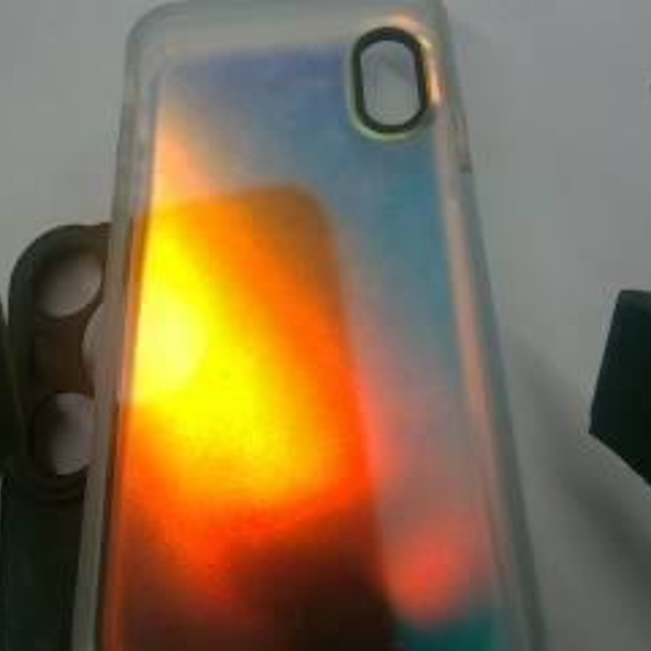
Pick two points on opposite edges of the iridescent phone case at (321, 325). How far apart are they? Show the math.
Actual span ≈ 8.2 cm
Endpoints: (104, 325), (492, 325)
Span in pixels = 492 - 104 = 388 px
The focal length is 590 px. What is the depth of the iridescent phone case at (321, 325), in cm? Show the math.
Depth = focal length * actual span / span in pixels = 590 * 8.2 / 388 = 12.5 cm
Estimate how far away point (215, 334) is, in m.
0.125
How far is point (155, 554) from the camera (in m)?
0.094
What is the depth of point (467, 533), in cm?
10.5
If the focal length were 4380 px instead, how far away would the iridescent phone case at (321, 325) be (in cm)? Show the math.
Depth = focal length * actual span / span in pixels = 4380 * 8.2 / 388 = 92.6 cm
